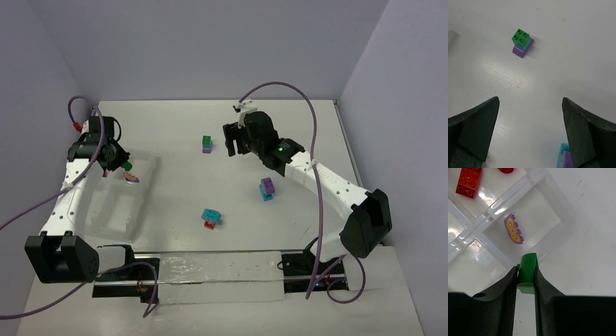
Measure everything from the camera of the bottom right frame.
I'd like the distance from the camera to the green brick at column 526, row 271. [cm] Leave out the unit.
12.8

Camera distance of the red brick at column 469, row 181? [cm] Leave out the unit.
24.5

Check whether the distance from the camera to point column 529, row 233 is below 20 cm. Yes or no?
No

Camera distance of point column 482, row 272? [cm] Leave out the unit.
31.6

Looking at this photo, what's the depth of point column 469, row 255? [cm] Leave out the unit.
30.0

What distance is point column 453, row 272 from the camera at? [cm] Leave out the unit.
30.2

